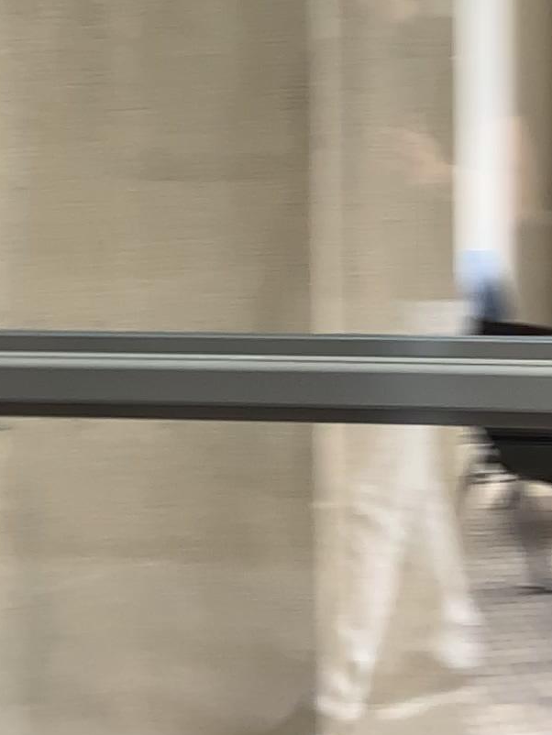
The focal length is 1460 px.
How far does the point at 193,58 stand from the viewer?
172cm

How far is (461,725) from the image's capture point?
2076mm

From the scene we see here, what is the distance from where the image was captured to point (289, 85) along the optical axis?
172cm

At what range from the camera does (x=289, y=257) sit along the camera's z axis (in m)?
1.77

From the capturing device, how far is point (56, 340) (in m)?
1.40

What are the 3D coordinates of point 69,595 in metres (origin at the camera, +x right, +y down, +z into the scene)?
(-0.26, 0.28, 1.88)

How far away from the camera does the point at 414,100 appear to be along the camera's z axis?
1861 mm

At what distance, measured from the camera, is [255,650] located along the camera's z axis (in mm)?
1873

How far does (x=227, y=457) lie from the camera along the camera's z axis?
1.82 meters

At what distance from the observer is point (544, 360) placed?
1362 mm

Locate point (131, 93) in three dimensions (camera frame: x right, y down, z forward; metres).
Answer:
(-0.17, -0.33, 1.74)
